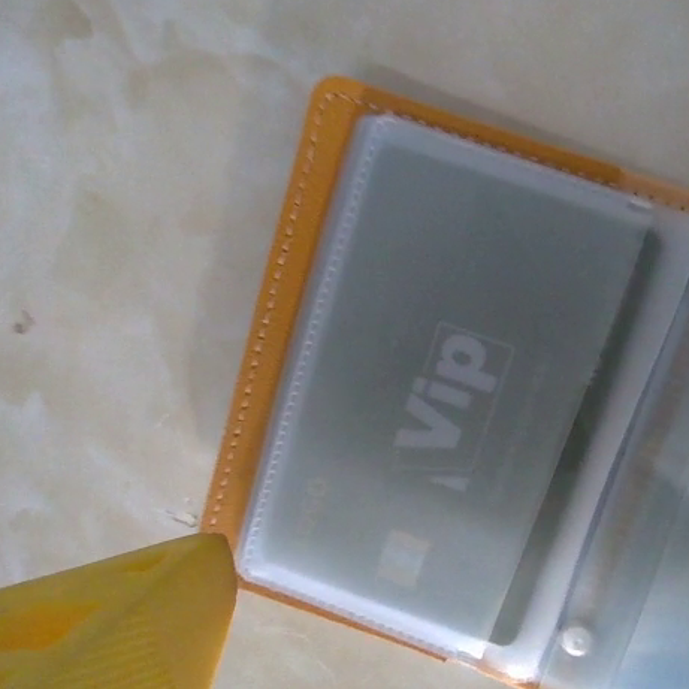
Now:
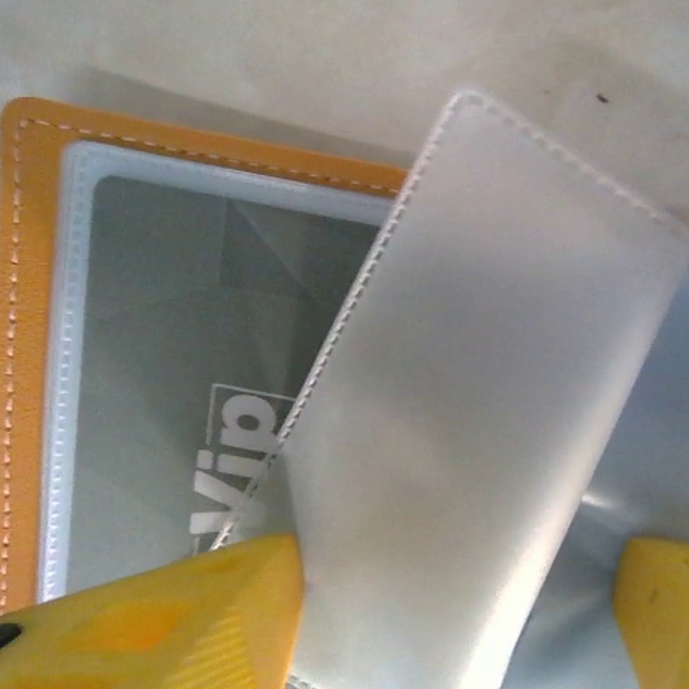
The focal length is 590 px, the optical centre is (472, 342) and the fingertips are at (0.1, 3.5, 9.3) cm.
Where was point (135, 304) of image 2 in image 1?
[389, 246]
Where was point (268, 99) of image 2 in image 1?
[510, 98]
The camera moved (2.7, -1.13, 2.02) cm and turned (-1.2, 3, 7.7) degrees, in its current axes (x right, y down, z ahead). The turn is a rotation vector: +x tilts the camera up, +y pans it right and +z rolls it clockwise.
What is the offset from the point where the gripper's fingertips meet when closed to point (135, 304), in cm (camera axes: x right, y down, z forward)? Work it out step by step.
In image 1: (389, 246)
Lens distortion: small
Corrected for the turn = (389, 246) rotated by (1.2, -3, -7.7) degrees = (344, 247)
Parallax in x = 344 - 135 = 209 px
Pixels from centre = 344 - 472 = -128 px
Depth = (focal length · move right - pixels from centre · move ahead) / parallax = (590 · 2.7 - (-128) · 2.02) / 209 = (1593 - (-258.56)) / 209 = 1851.56 / 209 = 8.9 cm
Right of the camera = (x - centre x) · depth / focal length = (135 - 472) · 8.9 / 590 = -5.1 cm
Down from the camera = (y - centre y) · depth / focal length = (304 - 342) · 8.9 / 590 = -0.6 cm
Offset = (right, down, depth) - fingertips = (-5.1, -0.6, 8.9) - (0.1, 3.5, 9.3) = (-5.2, -4.1, -0.4) cm
Would closing now pinch that exact spot? no
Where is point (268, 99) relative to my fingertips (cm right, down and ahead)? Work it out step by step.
In image 1: (510, 98)
Lens distortion: small
Corrected for the turn = (510, 98) rotated by (1.2, -3, -7.7) degrees = (445, 83)
Parallax in x = 445 - 268 = 177 px
Pixels from centre = 445 - 472 = -27 px
Depth = (focal length · move right - pixels from centre · move ahead) / parallax = (590 · 2.7 - (-27) · 2.02) / 177 = (1593 - (-54.54)) / 177 = 1647.54 / 177 = 9.3 cm
Right of the camera = (x - centre x) · depth / focal length = (268 - 472) · 9.3 / 590 = -3.2 cm
Down from the camera = (y - centre y) · depth / focal length = (99 - 342) · 9.3 / 590 = -3.8 cm
Offset = (right, down, depth) - fingertips = (-3.2, -3.8, 9.3) - (0.1, 3.5, 9.3) = (-3.3, -7.3, 0.0) cm
Would closing now pinch that exact spot? no
